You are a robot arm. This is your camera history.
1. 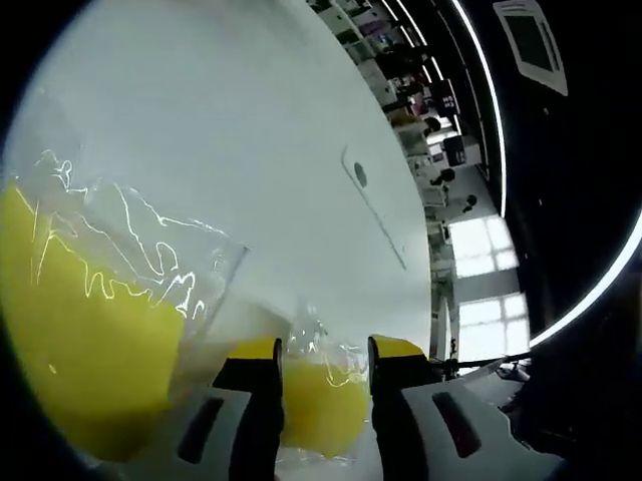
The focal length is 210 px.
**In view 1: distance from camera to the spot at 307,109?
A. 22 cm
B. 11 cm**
A

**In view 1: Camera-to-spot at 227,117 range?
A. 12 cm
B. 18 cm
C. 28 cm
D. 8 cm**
A

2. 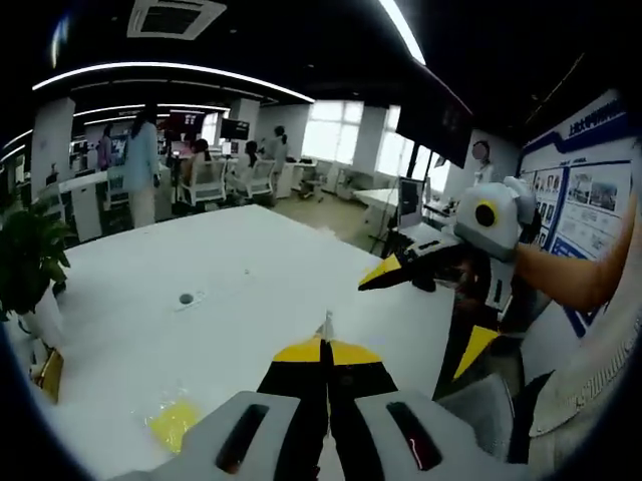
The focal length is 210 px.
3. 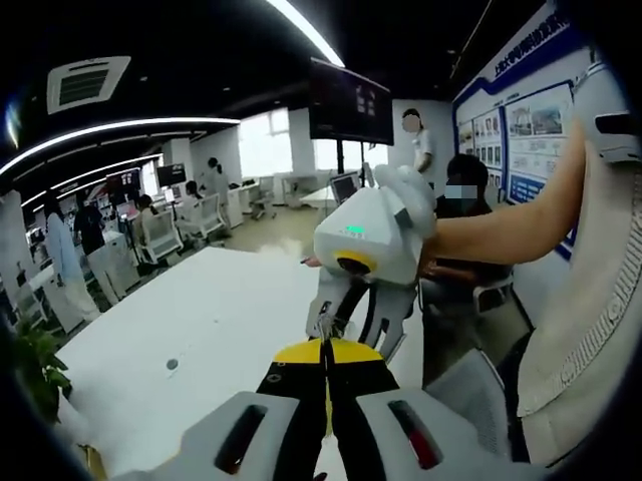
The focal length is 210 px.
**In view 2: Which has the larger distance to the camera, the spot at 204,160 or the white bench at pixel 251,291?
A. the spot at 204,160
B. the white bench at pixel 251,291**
A

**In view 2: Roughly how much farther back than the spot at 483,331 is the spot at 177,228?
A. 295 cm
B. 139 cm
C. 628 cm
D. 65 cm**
D

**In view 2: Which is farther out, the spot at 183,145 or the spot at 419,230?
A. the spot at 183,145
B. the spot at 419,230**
A

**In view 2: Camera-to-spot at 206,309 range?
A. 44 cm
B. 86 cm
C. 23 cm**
A

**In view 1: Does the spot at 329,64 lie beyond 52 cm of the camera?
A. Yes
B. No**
B

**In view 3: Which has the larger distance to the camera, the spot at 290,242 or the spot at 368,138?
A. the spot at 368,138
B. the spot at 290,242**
B

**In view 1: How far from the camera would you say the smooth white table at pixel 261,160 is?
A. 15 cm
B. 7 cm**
A

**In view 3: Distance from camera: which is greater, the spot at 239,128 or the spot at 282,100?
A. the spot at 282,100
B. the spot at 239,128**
B

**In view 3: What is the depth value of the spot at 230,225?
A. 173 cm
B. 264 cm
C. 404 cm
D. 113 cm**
C

